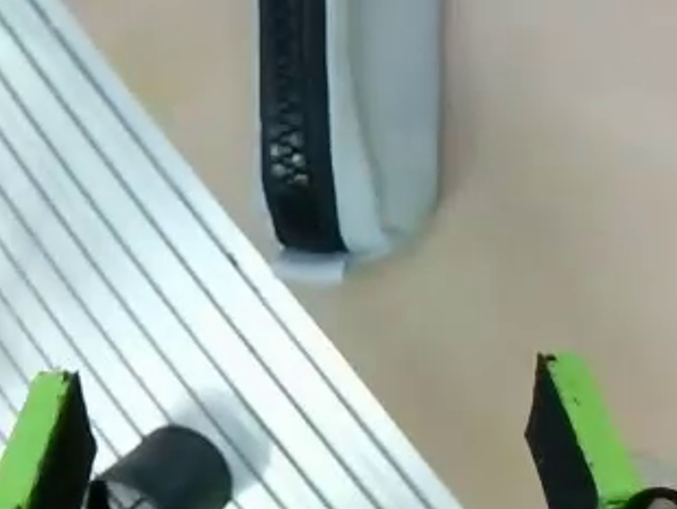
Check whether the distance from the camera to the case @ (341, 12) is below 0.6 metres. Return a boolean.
true
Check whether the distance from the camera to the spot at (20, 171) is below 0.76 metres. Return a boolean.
true
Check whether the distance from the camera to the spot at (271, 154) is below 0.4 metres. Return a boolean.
true
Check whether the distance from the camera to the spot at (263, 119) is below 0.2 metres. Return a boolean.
false
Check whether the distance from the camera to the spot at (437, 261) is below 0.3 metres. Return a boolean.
false
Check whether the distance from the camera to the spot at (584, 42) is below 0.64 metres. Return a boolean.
true
